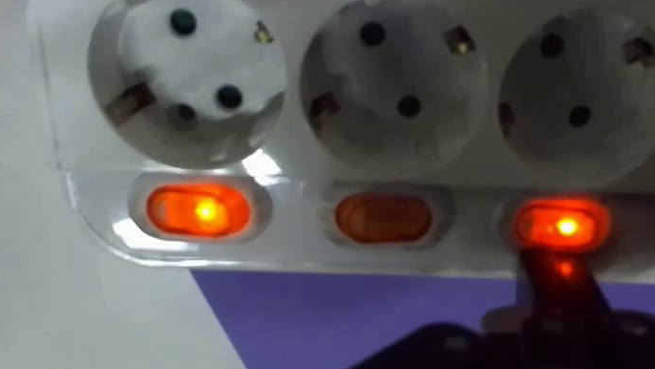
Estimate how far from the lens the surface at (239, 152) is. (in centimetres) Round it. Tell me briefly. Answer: Roughly 16 centimeters from the viewpoint.
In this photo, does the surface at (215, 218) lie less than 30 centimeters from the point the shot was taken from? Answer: yes
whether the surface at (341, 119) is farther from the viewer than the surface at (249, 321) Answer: no
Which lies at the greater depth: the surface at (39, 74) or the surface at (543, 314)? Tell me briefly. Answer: the surface at (39, 74)
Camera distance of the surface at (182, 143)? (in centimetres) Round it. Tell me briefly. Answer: 16 centimeters or so.
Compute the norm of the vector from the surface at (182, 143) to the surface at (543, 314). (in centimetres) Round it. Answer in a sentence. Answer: I get 9 centimeters.
